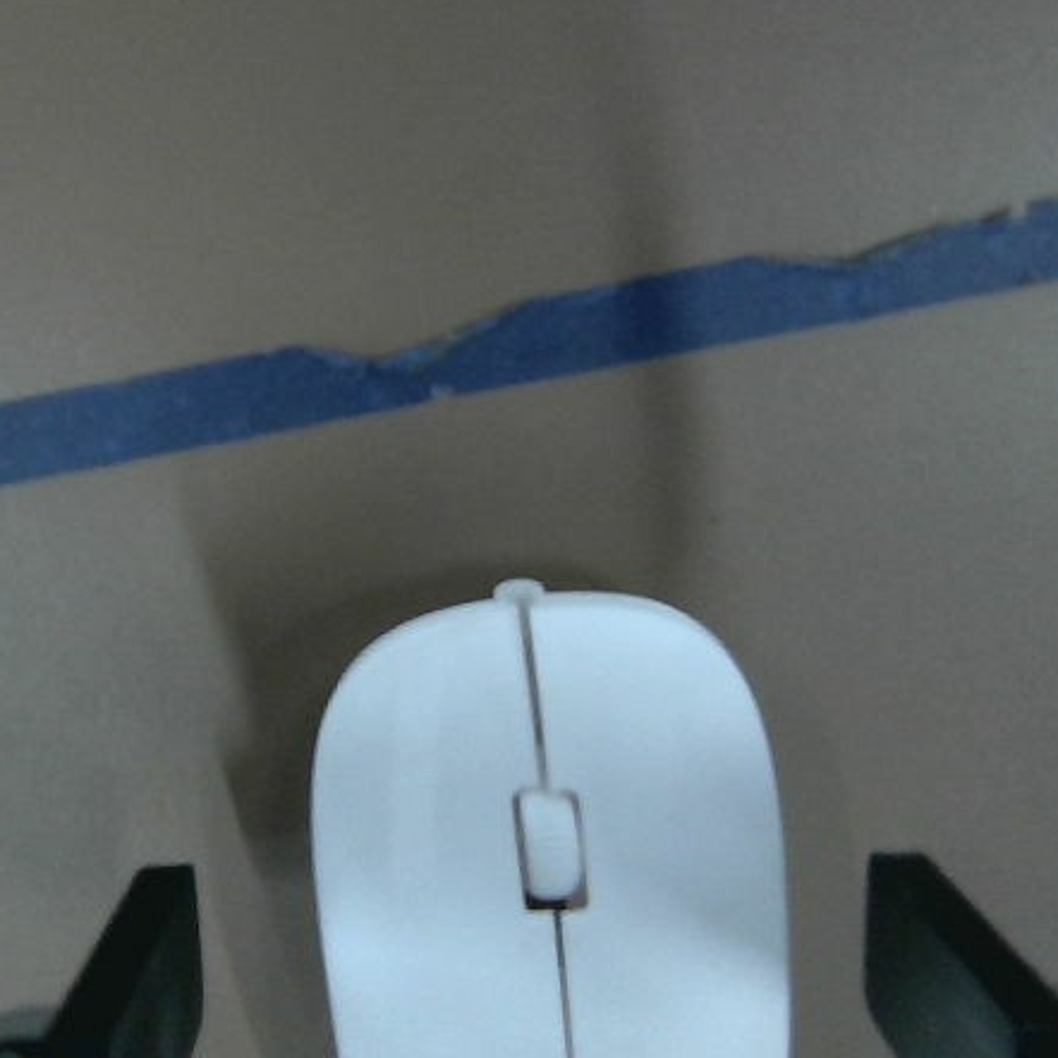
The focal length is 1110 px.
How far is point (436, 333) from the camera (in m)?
0.131
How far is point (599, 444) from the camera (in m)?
0.137
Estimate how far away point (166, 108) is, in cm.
12.1
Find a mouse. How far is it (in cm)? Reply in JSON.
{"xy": [546, 831], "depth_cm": 13.0}
